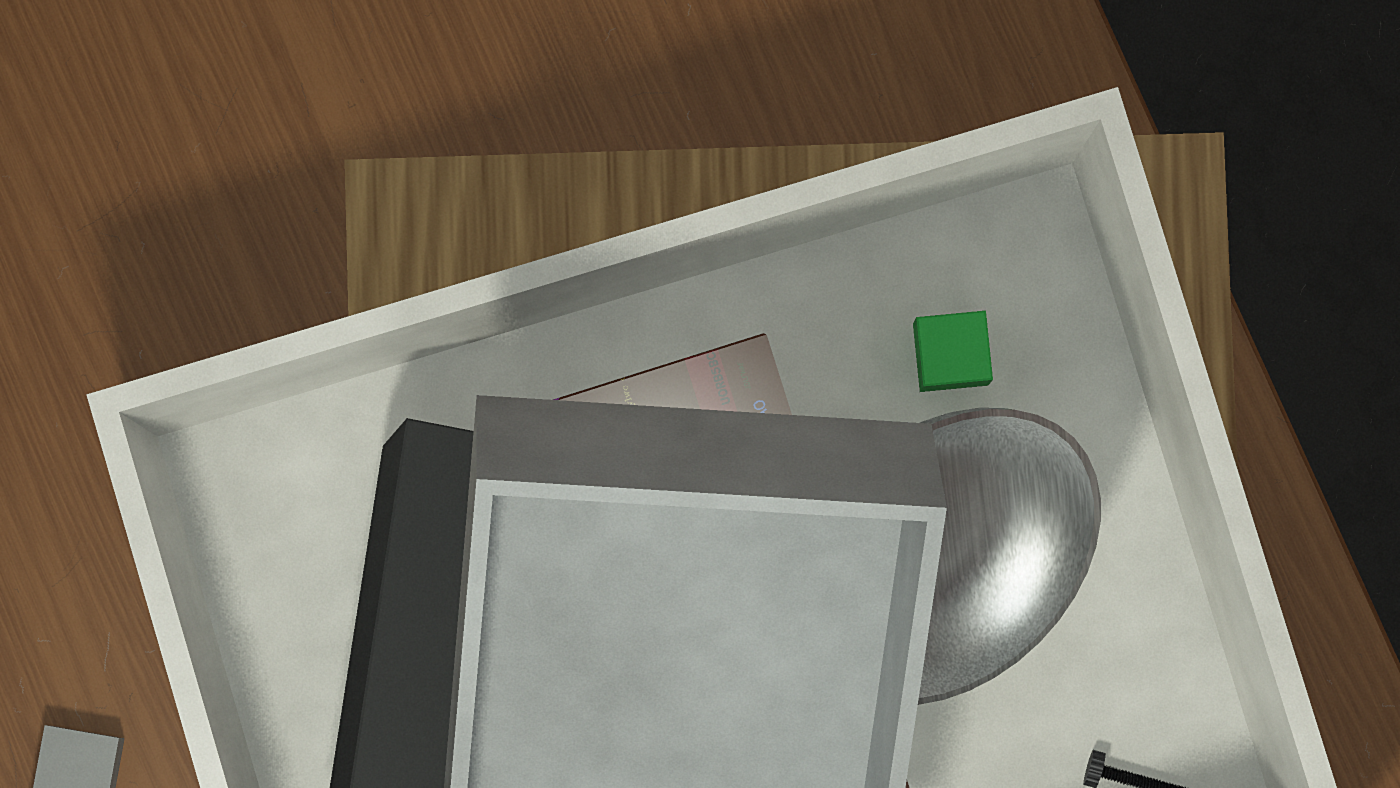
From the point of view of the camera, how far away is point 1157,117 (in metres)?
2.56

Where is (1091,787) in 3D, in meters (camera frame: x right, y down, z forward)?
(0.155, 0.155, 1.691)

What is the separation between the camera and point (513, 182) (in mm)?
1714

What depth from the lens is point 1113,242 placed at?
1662mm

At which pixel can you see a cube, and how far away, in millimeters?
(952, 351), 1678 millimeters

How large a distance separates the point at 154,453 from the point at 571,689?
0.22 m

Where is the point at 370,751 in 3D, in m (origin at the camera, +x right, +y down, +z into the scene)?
(-0.122, 0.133, 1.591)

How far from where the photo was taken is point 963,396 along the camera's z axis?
170.4 cm

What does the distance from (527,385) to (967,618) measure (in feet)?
0.69

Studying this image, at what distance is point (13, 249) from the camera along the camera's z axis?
1711mm

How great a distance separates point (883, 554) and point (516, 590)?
13.2 centimetres

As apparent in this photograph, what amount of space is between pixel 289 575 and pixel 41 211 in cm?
17.7

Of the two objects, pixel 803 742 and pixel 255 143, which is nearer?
pixel 803 742

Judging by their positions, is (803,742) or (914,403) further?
(914,403)

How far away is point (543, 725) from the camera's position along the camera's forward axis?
5.137 feet

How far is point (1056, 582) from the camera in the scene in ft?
5.29

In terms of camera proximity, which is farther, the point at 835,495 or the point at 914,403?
the point at 914,403

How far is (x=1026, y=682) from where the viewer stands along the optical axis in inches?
66.72
